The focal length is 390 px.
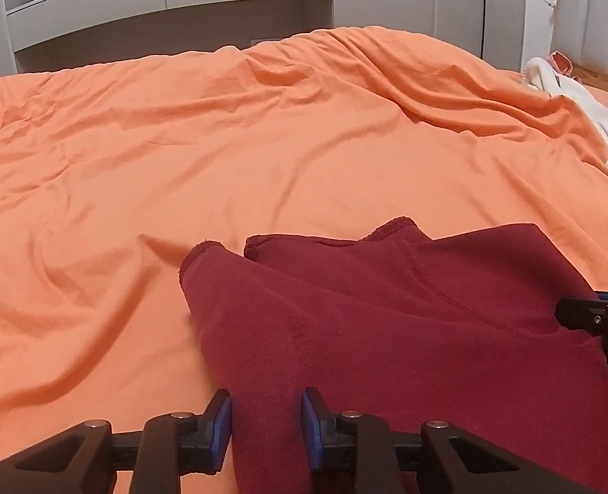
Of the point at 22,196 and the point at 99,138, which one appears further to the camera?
the point at 99,138

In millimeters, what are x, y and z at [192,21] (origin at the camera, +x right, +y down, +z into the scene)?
(-456, -1017, 1494)

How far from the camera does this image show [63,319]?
10.72 inches

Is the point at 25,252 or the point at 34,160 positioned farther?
the point at 34,160

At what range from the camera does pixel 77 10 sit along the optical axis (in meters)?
1.215

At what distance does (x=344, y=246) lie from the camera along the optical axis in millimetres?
288

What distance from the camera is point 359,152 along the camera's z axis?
525mm

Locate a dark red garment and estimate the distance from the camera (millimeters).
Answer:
(411, 331), 199 millimeters

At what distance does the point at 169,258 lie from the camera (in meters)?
0.322

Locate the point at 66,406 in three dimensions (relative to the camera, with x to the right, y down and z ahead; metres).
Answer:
(-0.157, 0.102, 0.211)

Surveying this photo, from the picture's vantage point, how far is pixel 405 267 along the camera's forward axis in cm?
27.0

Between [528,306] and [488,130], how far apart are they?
53.2 cm

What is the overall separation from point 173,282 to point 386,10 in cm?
167.2

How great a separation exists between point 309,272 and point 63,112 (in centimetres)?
82.8

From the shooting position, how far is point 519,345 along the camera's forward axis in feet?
0.653

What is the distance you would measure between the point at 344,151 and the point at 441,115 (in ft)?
0.951

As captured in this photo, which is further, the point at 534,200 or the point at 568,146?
the point at 568,146

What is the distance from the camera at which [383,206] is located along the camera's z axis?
410 mm

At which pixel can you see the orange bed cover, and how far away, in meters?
(105, 215), 0.392 meters
